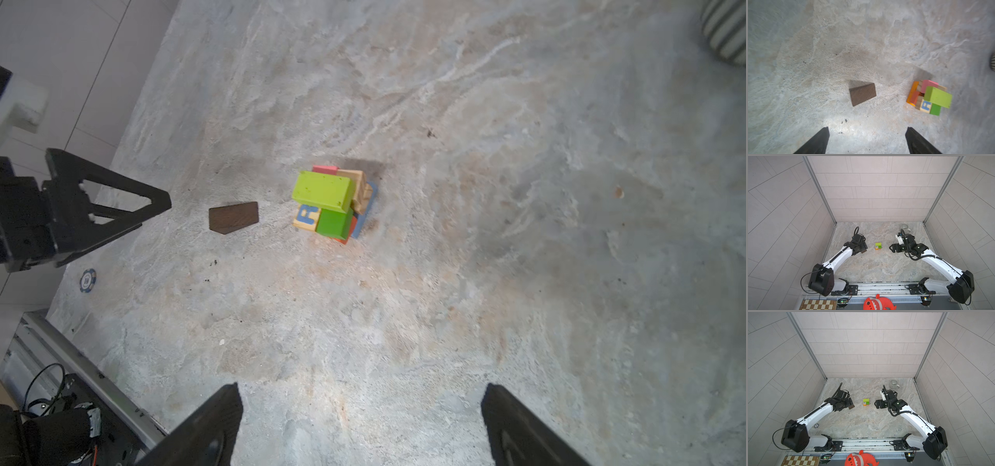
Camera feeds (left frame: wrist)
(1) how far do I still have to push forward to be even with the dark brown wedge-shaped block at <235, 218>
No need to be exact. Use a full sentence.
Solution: To be level with the dark brown wedge-shaped block at <235, 218>, the gripper must still advance 29 cm.
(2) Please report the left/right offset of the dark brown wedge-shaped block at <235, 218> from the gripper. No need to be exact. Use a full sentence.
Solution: To line the gripper up with the dark brown wedge-shaped block at <235, 218>, it needs to move 17 cm left.
